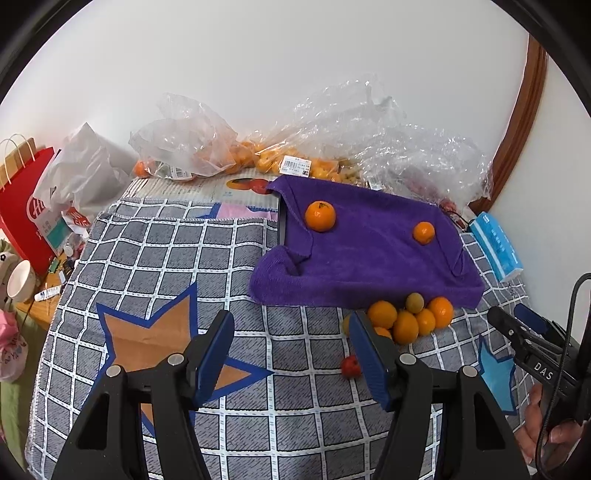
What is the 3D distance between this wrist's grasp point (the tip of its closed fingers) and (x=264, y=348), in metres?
0.090

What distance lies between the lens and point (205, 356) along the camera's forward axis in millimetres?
75

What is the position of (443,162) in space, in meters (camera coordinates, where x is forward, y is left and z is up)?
(0.332, -0.288, 0.178)

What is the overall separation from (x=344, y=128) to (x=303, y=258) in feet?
0.926

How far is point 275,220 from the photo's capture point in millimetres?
326

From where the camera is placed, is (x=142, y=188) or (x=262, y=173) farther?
(x=262, y=173)

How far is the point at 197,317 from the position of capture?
20.8 cm

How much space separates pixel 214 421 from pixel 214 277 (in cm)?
15.4

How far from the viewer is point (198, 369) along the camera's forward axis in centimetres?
6.8

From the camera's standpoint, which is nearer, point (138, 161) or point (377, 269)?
point (377, 269)

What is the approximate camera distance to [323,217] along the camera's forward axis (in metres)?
0.299

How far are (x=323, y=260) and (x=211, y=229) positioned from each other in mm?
155

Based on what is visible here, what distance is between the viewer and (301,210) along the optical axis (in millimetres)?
345

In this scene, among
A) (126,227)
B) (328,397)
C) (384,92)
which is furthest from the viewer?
(384,92)

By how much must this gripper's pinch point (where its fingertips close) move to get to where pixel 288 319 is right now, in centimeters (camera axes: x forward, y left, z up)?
(9.9, 0.3, -3.0)

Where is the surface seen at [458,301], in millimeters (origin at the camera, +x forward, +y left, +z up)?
(261, -244, -65)

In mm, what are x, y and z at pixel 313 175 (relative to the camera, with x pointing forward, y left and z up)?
(393, -39, 148)

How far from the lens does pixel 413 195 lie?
40.9 cm

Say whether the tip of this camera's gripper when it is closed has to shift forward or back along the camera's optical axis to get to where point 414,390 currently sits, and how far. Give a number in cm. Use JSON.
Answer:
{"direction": "back", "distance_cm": 7.4}

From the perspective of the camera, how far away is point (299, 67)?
0.330 metres

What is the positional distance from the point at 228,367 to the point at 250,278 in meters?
0.093

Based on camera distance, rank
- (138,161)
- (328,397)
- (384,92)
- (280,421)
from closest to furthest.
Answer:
1. (280,421)
2. (328,397)
3. (138,161)
4. (384,92)

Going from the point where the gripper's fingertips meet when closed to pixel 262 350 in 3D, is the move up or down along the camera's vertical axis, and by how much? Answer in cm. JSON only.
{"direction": "down", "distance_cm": 5.3}

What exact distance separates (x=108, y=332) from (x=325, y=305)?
242 millimetres

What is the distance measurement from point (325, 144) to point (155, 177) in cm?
33.0

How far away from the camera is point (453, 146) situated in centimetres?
26.7

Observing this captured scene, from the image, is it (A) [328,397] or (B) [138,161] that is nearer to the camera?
(A) [328,397]
